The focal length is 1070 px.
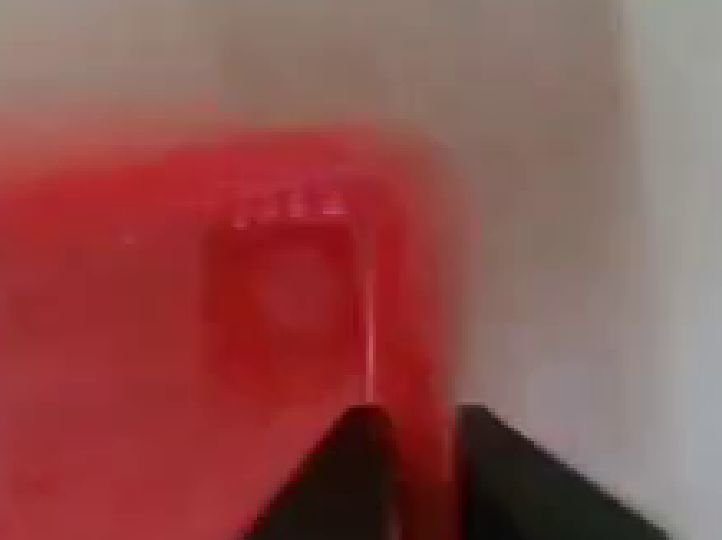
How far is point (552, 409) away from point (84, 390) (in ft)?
0.233

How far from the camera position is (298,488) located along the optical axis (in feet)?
0.268

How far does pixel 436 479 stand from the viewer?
0.304 ft

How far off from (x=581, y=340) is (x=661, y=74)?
3.9 centimetres

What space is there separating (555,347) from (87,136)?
7.5 centimetres

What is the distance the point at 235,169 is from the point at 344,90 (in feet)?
0.064

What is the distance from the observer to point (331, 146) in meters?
0.149

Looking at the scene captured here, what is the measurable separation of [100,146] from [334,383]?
49 millimetres

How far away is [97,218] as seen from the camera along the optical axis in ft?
0.512

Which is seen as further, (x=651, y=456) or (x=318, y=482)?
(x=651, y=456)

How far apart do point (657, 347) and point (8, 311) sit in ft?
0.318

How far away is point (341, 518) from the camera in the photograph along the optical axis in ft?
0.250

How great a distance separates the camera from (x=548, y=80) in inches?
5.60

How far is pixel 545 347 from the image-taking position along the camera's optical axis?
15.4cm

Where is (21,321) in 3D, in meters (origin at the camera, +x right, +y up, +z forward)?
(-0.053, -0.008, 0.160)

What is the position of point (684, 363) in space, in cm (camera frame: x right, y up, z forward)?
(4.6, -1.3, 15.1)

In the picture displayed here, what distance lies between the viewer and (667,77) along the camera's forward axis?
140mm

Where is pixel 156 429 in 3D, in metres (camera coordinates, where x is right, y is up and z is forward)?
(-0.032, -0.025, 0.161)

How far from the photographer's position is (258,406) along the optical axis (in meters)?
0.158
